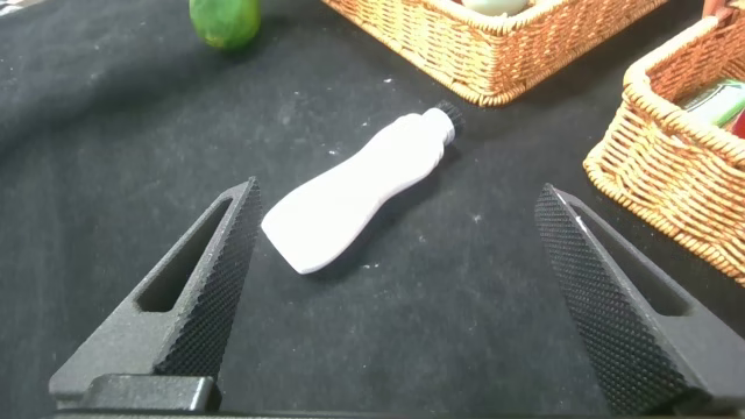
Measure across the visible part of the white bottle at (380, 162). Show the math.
Physical size ≈ 14.7 cm
Edges: (280, 254), (447, 103)
Size in pixels = √((447 − 280)² + (254 − 103)²) = 225 px
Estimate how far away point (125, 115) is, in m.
0.35
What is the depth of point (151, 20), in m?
0.45
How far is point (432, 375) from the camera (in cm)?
18.9
